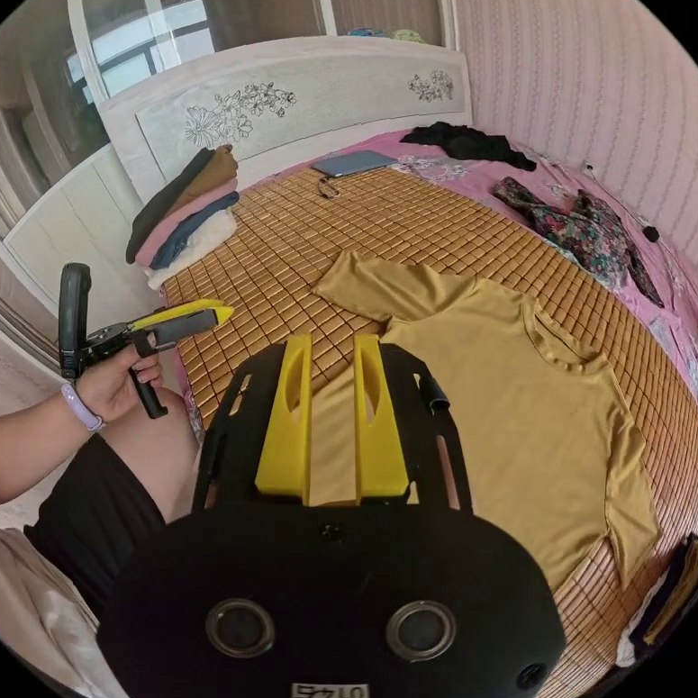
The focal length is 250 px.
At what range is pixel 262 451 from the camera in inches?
2.63

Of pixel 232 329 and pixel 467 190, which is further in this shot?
pixel 467 190

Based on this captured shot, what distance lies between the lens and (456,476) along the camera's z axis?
0.063 meters

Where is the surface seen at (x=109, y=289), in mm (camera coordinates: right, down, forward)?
(-954, -225, 712)

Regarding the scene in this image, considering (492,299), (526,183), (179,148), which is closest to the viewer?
(492,299)

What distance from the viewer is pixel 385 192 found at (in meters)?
0.580

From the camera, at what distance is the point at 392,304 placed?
37.8cm

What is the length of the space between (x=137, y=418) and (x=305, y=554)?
0.367 m

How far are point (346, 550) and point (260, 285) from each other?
440mm

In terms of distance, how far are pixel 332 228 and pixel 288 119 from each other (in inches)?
20.63

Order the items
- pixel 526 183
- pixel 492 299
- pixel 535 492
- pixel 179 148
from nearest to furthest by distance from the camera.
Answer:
1. pixel 535 492
2. pixel 492 299
3. pixel 179 148
4. pixel 526 183

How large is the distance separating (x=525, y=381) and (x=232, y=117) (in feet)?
3.154

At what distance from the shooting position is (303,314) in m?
0.381

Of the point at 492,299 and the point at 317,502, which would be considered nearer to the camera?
the point at 317,502

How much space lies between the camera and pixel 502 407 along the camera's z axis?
0.929 ft

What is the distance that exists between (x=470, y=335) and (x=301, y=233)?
394 mm

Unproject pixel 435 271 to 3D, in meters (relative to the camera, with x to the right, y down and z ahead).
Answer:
(0.149, -0.130, 0.406)

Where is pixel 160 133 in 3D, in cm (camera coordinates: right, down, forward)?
(-52.1, -59.8, 42.0)

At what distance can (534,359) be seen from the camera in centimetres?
31.2

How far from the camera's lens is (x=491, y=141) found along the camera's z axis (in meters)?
0.739

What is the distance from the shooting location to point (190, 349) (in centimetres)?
36.8

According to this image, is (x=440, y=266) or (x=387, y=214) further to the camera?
(x=387, y=214)

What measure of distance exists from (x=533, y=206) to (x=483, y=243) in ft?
0.680
